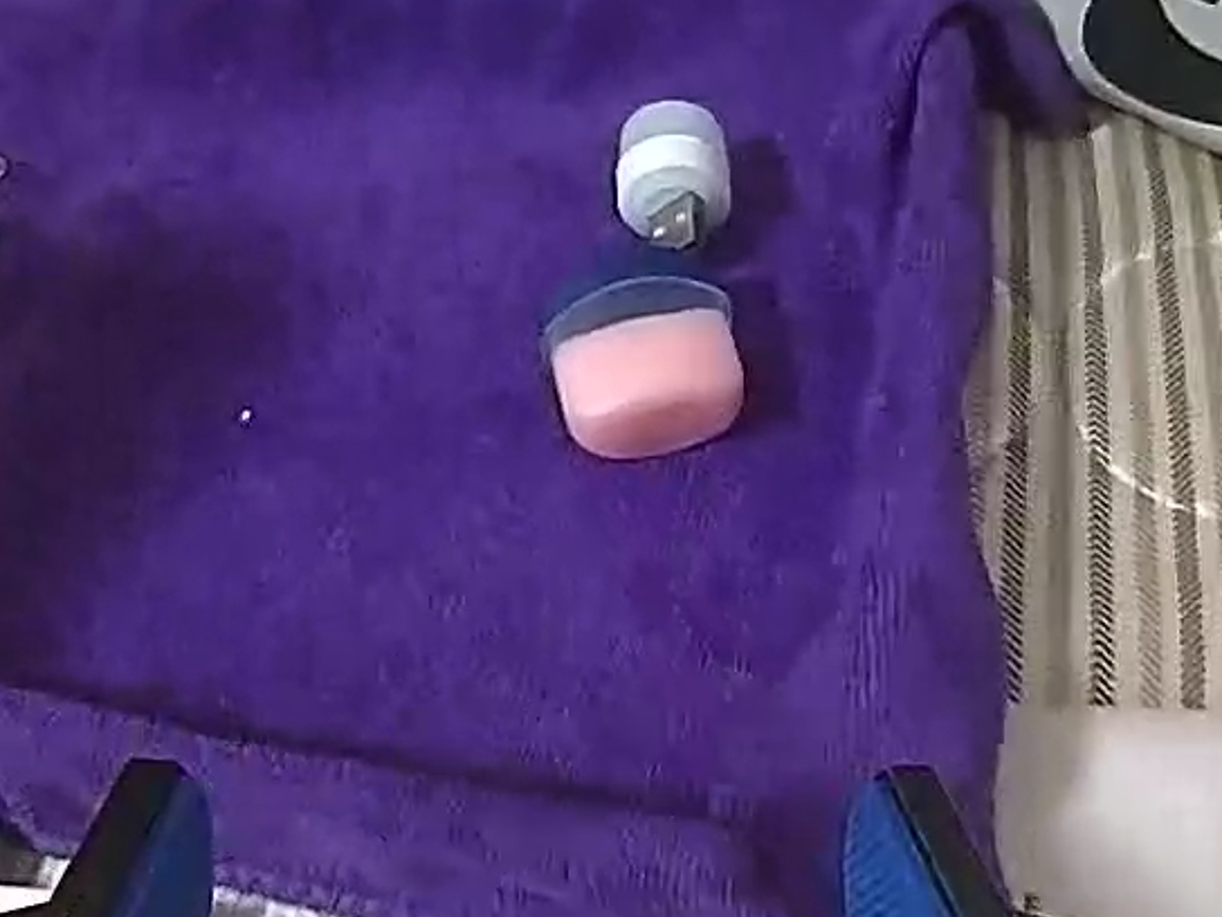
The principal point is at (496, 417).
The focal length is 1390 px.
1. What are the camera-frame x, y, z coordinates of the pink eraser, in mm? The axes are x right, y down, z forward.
(20, -10, 247)
